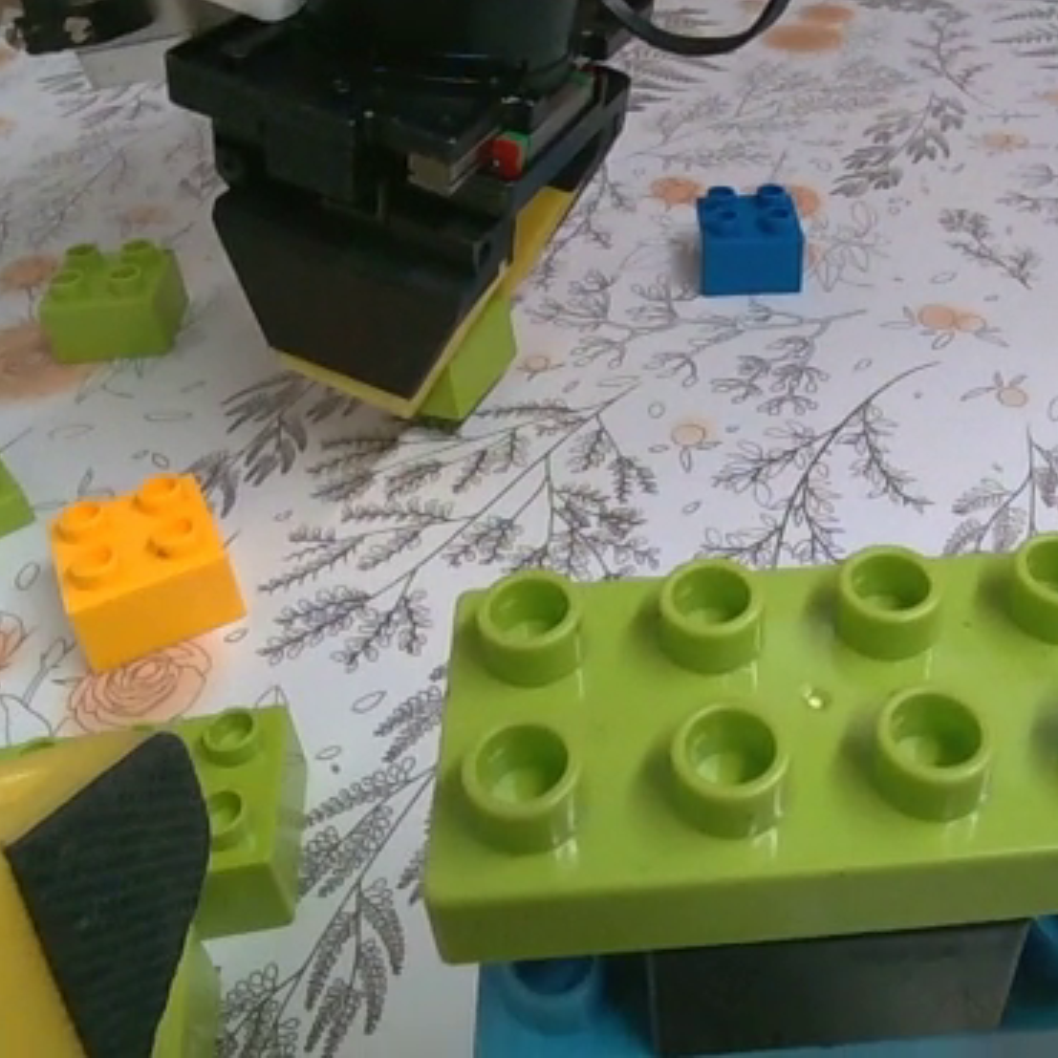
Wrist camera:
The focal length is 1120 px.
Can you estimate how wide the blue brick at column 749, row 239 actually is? 1.2 inches
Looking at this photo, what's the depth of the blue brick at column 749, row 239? 13.4 inches
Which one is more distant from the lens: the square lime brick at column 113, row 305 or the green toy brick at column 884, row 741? The square lime brick
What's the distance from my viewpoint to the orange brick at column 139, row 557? 9.1 inches
